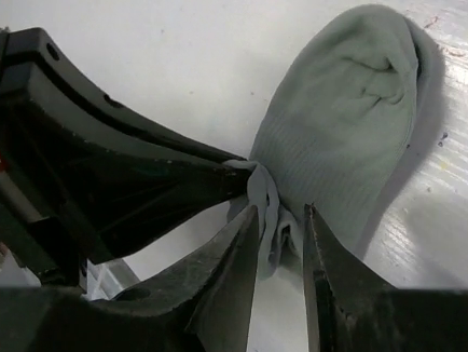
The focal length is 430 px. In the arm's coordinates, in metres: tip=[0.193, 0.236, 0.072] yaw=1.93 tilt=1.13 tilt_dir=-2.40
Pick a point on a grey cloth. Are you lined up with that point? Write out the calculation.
Grey cloth: at (334, 131)
Spot straight below the gripper: (363, 219)
Error right in the picture ≈ -0.014 m
Error up in the picture ≈ 0.043 m
Picture right, in the arm's axes = (cos(yaw), sin(yaw)) = (cos(1.93), sin(1.93)) = (-0.352, 0.936)
Picture up, in the arm's axes = (-sin(yaw), cos(yaw)) = (-0.936, -0.352)
Move = error right × picture right + error up × picture up = -0.014 × (-0.352, 0.936) + 0.043 × (-0.936, -0.352) = (-0.035, -0.028) m
Goal = tip + move = (0.193, 0.236) + (-0.035, -0.028) = (0.158, 0.208) m
Distance to move = √((-0.035)² + (-0.028)²) = 0.045 m
Lined up (within 0.02 m)? 0.045 ≥ 0.02, so no
